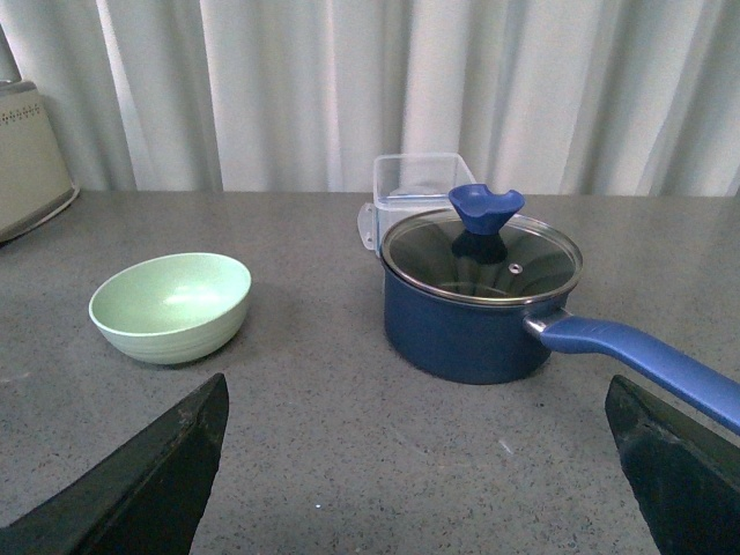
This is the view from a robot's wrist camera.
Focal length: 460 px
What's the green bowl near (170, 309)'s width? -> Around 5.0 inches
How much distance separates the camera from the pot near (451, 323)? -> Around 13.9 inches
Give the 3D distance separating the green bowl near (170, 309) and the pot near (451, 323). -> Around 11.1 inches
